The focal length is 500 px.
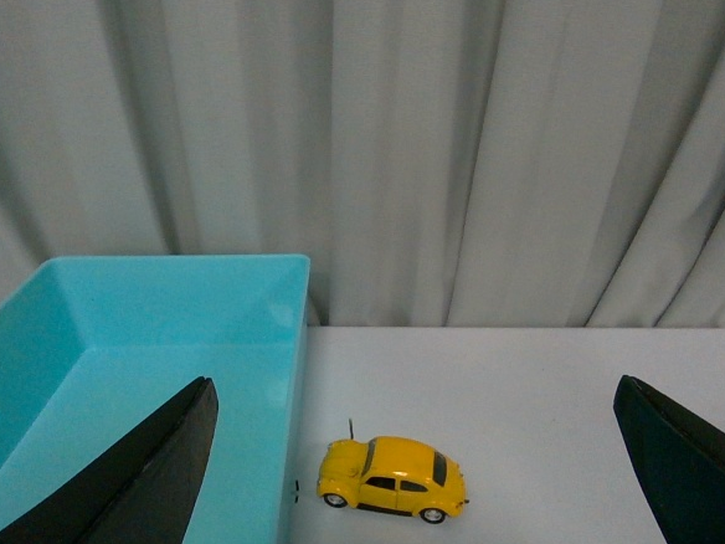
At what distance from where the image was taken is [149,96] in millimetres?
408

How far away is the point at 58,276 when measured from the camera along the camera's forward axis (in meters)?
0.453

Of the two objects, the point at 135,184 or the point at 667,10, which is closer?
the point at 667,10

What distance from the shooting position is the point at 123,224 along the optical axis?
454 millimetres

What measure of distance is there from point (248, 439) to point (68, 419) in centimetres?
16.0

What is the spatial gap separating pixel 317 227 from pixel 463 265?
0.146 m

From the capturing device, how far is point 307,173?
441mm

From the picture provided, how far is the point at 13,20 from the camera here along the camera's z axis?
36.6 cm

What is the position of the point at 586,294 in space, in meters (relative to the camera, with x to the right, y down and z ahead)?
(0.234, 0.024, 0.516)

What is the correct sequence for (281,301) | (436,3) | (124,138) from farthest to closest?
(281,301) → (124,138) → (436,3)

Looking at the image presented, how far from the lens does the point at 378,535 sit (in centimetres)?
33.7

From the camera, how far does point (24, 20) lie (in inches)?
14.36

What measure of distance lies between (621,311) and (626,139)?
0.192m

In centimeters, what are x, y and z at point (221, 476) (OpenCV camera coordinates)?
(-10.7, 15.6, 37.4)

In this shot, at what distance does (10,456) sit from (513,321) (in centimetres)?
47.2

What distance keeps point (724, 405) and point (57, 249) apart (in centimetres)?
64.5

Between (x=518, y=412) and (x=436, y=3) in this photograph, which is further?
(x=518, y=412)

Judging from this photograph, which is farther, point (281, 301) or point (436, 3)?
point (281, 301)

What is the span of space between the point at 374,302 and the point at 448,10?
0.276 metres

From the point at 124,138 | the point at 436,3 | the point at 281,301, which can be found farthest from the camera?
the point at 281,301

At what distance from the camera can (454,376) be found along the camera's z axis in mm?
471

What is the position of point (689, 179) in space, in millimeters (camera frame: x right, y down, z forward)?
(285, -81, 428)

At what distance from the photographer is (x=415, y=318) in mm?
533
